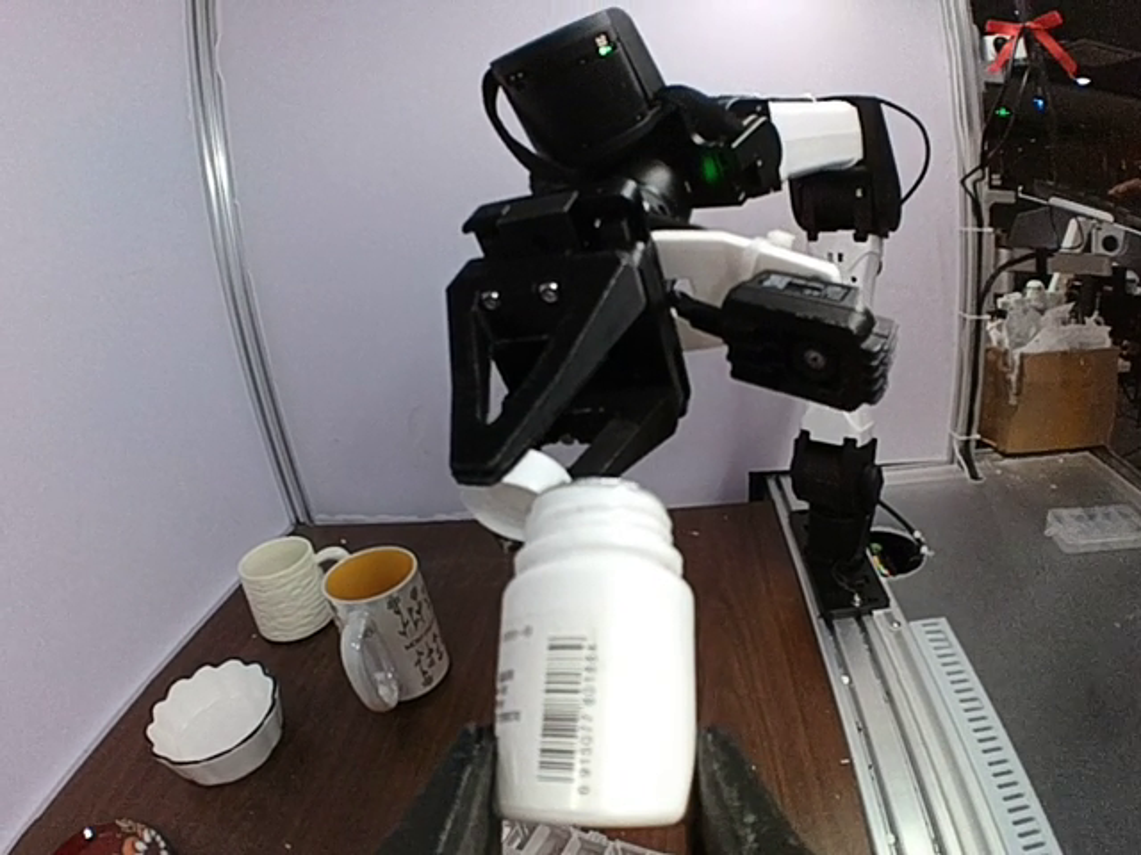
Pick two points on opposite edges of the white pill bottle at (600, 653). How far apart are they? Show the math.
Physical span ~ 3.0 cm
Opposite edges: (500, 653), (694, 653)
Span in pixels = 694 - 500 = 194 px
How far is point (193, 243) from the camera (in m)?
0.696
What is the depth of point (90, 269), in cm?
51.5
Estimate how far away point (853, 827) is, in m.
0.318
